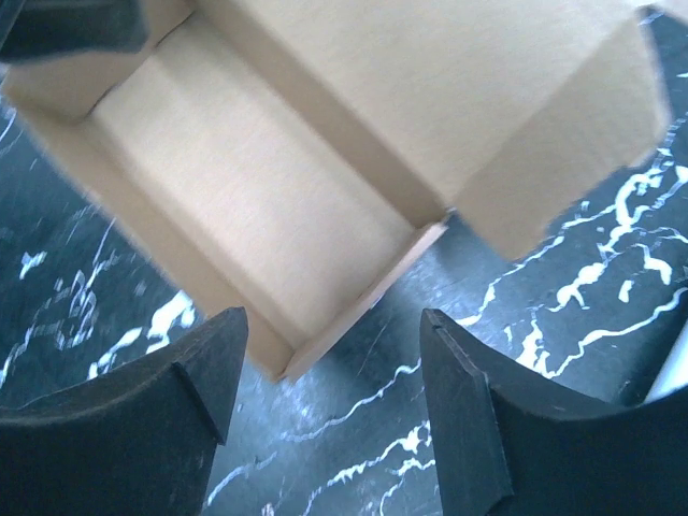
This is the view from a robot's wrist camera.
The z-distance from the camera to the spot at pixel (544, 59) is 5.6 in.
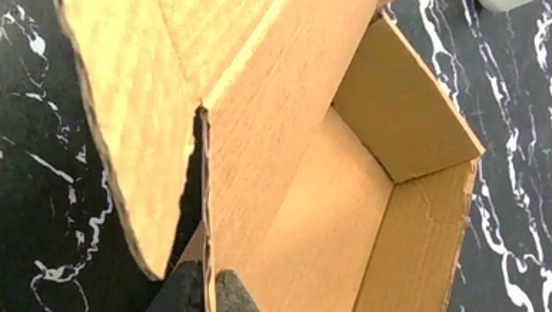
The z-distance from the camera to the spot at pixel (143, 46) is 3.3 in.
